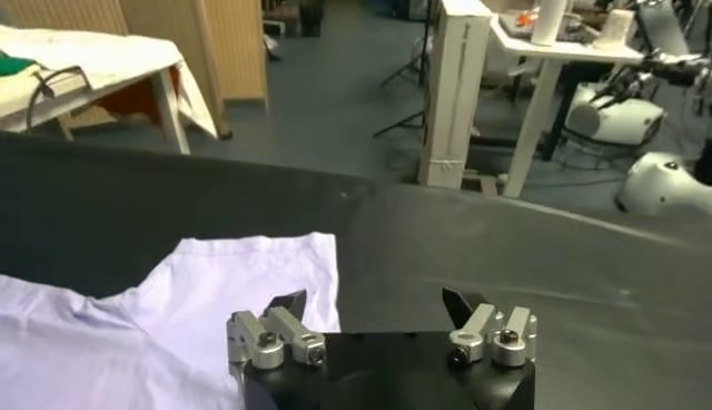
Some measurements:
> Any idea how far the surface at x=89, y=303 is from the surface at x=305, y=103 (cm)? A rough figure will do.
About 261 centimeters.
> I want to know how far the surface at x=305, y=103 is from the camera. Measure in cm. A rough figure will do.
About 274 centimeters.
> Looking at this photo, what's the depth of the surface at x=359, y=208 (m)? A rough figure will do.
About 0.40 meters.
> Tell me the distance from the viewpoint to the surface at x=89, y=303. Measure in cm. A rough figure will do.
About 29 centimeters.
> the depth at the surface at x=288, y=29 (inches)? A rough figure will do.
About 181 inches.
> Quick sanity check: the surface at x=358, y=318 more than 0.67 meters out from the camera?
No.
